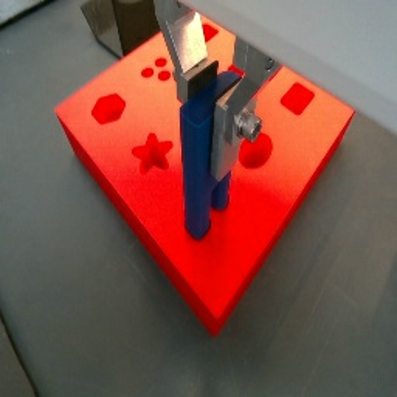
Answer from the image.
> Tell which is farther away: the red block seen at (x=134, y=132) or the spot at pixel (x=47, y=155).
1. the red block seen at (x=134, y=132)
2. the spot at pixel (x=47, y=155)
2.
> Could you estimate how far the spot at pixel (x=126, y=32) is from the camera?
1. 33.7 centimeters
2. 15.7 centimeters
1.
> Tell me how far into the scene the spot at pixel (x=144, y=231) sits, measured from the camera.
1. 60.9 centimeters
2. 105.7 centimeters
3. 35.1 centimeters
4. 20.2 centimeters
4.
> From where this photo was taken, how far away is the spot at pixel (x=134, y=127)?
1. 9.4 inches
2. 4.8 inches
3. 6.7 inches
1.
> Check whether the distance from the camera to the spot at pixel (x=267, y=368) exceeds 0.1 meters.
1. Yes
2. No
1.
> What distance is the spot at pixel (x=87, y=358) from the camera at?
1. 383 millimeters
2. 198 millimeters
2.
